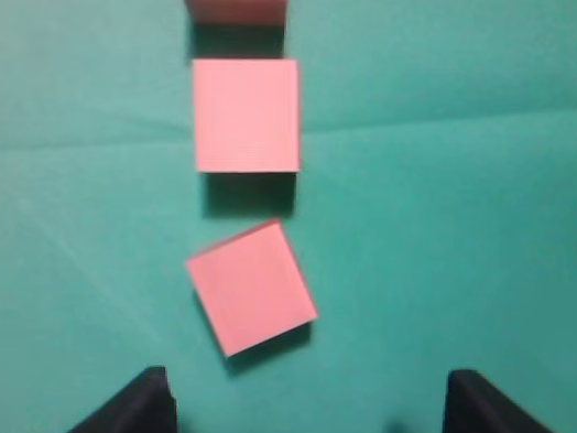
Find the true width of the block at (248, 278). I need it in cm. Roughly is fine. Don't use digits.
three centimetres

How far into the scene is the block at (248, 278), counting from the camera? I need it in cm. Roughly is fine. Don't use digits.
fifteen centimetres

